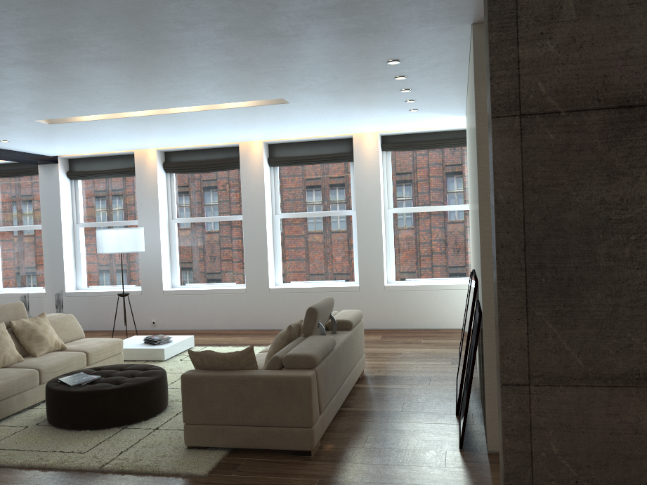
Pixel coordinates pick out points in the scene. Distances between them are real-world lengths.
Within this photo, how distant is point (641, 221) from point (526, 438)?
902mm

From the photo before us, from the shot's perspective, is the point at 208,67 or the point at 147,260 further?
the point at 147,260

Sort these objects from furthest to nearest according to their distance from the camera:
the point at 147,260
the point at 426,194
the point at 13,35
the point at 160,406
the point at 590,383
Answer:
the point at 147,260
the point at 426,194
the point at 160,406
the point at 13,35
the point at 590,383

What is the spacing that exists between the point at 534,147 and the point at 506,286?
0.53 metres

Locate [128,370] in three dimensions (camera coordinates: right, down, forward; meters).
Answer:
(-1.83, 1.21, 5.84)

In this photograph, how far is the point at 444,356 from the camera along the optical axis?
7539 millimetres

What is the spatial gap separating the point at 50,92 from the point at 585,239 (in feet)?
16.9

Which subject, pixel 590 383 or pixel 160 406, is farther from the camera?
pixel 160 406

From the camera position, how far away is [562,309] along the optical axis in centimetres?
231

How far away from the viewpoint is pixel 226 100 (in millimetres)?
6528

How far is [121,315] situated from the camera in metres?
10.5

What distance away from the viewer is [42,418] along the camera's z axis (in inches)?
220

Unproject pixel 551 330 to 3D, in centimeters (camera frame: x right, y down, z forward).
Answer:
(84, 33, 232)

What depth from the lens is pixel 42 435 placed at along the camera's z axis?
511 centimetres

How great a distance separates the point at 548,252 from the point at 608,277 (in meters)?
0.22

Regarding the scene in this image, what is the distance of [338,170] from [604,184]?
308 inches

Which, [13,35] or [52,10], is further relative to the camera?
[13,35]

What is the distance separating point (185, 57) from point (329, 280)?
5742 millimetres

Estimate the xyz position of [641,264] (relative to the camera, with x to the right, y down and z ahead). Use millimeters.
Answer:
(1139, 81, 2244)

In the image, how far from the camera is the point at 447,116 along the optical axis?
815cm

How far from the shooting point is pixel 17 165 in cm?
1114

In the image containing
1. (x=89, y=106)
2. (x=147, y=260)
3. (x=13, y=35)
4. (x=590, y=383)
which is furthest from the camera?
(x=147, y=260)

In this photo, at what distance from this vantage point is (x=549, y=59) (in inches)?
89.9
